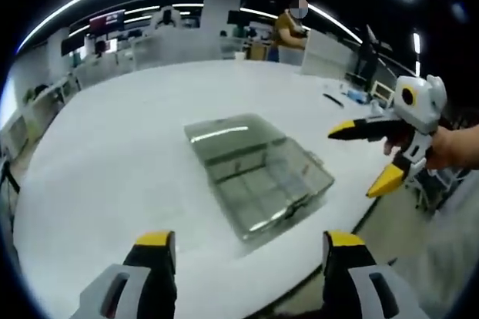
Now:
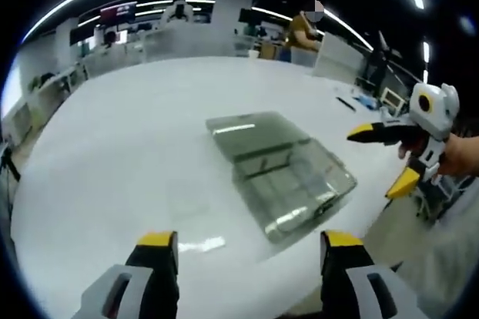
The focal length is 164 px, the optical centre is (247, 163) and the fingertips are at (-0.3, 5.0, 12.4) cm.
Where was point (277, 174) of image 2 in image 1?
[252, 175]
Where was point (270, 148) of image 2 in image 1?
[243, 150]
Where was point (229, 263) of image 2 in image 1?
[204, 261]
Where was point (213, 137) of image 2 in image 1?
[191, 143]
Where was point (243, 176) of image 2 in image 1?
[216, 179]
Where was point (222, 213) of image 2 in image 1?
[197, 215]
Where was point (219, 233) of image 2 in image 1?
[194, 234]
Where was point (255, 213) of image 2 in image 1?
[228, 215]
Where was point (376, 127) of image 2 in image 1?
[357, 124]
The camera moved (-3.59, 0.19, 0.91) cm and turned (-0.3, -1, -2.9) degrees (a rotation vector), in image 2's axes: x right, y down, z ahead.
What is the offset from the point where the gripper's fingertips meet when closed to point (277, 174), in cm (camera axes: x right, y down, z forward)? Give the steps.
In image 1: (252, 175)
Lens distortion: small
Without the rotation = (252, 175) rotated by (0.3, 1, 2.9) degrees = (254, 174)
Shift in x = 254 - 277 = -23 px
Pixels from centre = 254 - 247 = 7 px
Depth = (focal length × move right - pixels from centre × move ahead) / shift = (164 × (-3.59) - 7 × 0.91) / (-23) = (-588.76 - 6.37) / (-23) = -595.13 / (-23) = 25.9 cm
Right of the camera ≈ 4.9 cm
Down from the camera ≈ 1.8 cm
From the fingertips = (right, down, depth) - fingertips = (4.9, 1.8, 25.9) - (-0.3, 5.0, 12.4) = (5.2, -3.2, 13.5) cm
Between the fingers? no
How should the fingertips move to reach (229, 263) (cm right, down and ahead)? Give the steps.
In image 1: (204, 261)
Lens distortion: too large to triangulate
Depth ≈ 16.0 cm
Right of the camera ≈ -2.0 cm
Down from the camera ≈ 11.3 cm
From the fingertips = (right, down, depth) - fingertips = (-2.0, 11.3, 16.0) - (-0.3, 5.0, 12.4) = (-1.7, 6.3, 3.6) cm
Between the fingers? no
